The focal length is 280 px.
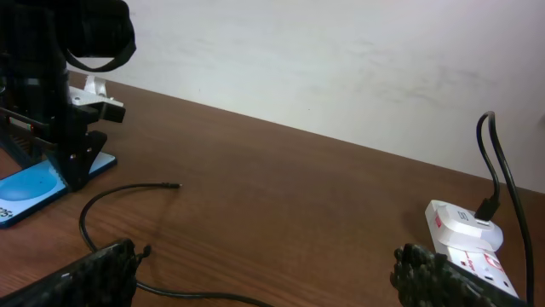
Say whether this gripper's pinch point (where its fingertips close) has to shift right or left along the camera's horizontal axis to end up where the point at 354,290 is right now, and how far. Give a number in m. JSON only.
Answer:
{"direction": "right", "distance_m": 0.089}

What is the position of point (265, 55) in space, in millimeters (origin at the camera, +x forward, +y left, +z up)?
(585, 10, 206)

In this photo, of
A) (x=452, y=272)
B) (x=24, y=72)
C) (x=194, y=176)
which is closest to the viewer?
(x=452, y=272)

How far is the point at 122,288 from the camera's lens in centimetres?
8.7

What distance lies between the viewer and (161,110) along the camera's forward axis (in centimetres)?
60.8

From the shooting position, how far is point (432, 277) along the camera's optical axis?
7.7 cm

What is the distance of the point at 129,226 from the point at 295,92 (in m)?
0.418

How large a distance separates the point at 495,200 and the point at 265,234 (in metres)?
0.275

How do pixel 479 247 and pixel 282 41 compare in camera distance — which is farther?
pixel 282 41

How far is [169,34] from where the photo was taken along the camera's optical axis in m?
0.624

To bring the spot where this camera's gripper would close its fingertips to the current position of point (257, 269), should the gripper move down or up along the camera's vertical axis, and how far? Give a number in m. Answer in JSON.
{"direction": "down", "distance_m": 0.089}

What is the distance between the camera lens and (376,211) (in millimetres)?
416

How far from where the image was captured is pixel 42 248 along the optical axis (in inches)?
10.76

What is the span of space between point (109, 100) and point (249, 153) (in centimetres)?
23.5

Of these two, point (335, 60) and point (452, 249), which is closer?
point (452, 249)

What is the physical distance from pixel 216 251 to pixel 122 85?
1.895 ft

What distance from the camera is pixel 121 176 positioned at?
0.391 meters

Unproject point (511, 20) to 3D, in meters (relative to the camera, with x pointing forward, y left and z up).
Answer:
(0.444, -0.390, 0.214)

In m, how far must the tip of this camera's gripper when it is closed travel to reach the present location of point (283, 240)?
0.250

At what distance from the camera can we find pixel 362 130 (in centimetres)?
59.5

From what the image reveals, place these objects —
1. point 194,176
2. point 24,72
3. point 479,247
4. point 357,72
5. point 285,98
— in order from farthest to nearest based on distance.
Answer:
point 285,98, point 357,72, point 194,176, point 479,247, point 24,72

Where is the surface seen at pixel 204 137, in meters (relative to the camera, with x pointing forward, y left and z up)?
(0.529, 0.125, 0.028)

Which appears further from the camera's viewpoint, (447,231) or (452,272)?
(447,231)

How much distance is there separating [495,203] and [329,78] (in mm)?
355

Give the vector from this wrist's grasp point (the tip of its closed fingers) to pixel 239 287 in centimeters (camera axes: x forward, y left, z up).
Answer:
(17.6, 3.0, -9.8)

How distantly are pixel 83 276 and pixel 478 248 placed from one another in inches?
15.54

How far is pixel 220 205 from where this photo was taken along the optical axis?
0.371 metres
